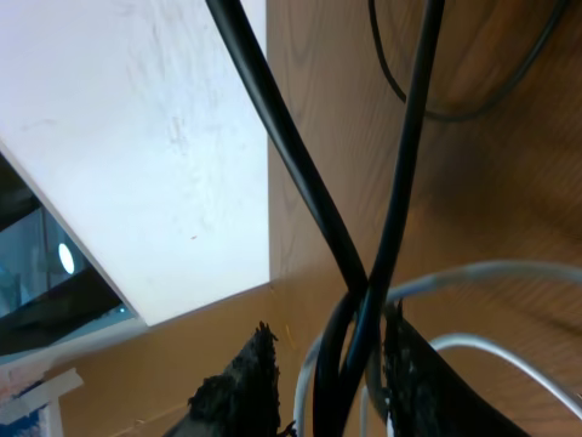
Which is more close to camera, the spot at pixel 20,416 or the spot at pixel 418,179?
Between the spot at pixel 20,416 and the spot at pixel 418,179, the one that comes first in depth is the spot at pixel 418,179.
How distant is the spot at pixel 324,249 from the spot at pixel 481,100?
Measured point to point, the spot at pixel 481,100 and the spot at pixel 324,249 are 0.379 m apart.
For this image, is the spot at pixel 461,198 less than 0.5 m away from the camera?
Yep.
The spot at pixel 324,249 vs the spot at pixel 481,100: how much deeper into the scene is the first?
The front-to-back separation from the spot at pixel 481,100 back to the spot at pixel 324,249 is 0.358 m.
